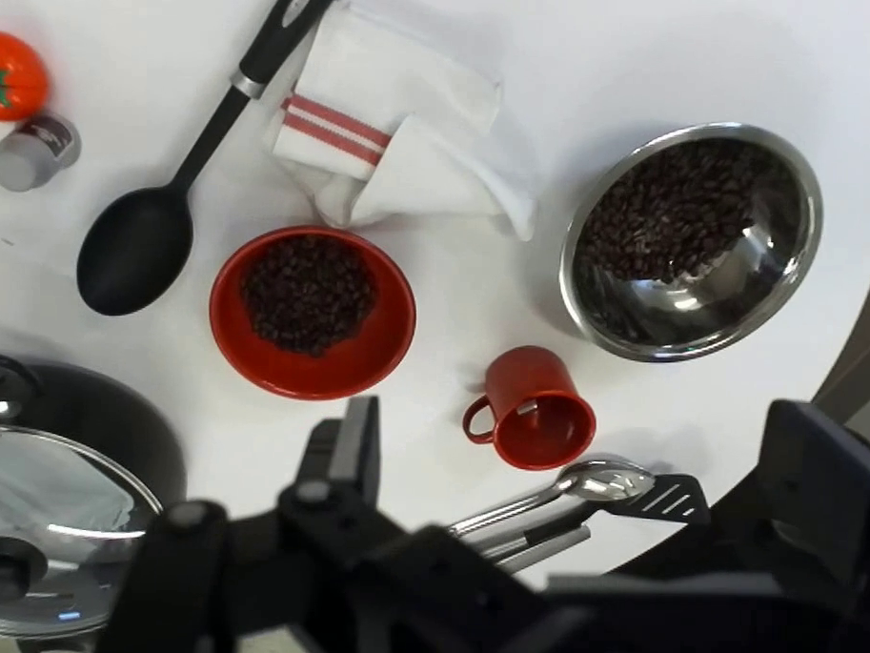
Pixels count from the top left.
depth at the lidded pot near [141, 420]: 629 millimeters
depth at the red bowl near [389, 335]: 604 millimeters
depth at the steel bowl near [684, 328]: 618 millimeters
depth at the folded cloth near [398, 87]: 504 millimeters
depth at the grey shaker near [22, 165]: 477 millimeters
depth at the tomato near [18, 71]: 474 millimeters
